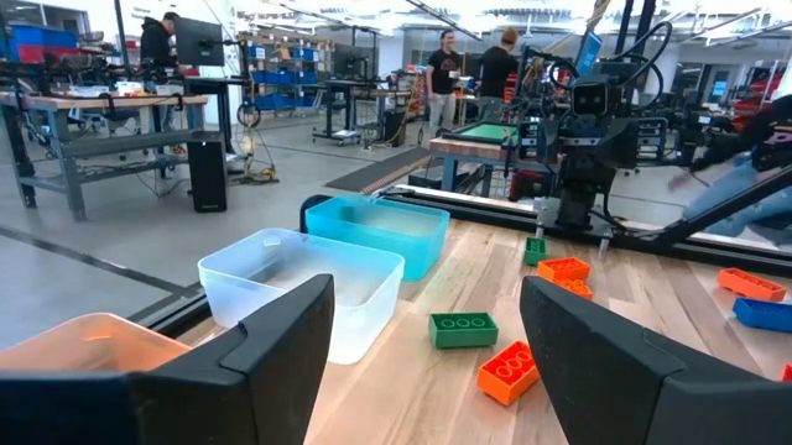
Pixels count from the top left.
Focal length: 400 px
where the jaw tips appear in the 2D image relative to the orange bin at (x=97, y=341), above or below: Above
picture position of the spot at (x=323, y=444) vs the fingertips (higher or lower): Lower
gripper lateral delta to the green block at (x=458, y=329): Right: 0.047 metres
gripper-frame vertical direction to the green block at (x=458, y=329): Down
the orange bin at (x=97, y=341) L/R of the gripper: Left
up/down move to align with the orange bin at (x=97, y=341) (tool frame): Down: 0.133 metres
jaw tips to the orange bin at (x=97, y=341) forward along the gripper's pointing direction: 0.160 metres
